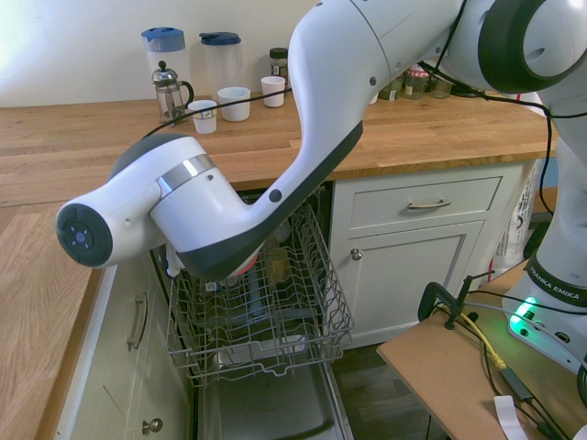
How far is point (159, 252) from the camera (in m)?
0.525
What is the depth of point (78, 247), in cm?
36.5
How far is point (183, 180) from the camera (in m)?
0.377
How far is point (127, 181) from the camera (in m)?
0.368
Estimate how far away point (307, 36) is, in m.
0.328
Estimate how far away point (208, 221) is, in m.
0.380
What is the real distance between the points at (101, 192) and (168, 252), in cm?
19.6
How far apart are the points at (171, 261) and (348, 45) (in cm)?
39.6
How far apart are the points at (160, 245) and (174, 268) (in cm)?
5.2
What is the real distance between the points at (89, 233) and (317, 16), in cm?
30.5
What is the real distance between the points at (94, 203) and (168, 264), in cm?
20.8
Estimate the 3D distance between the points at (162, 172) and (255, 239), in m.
0.121
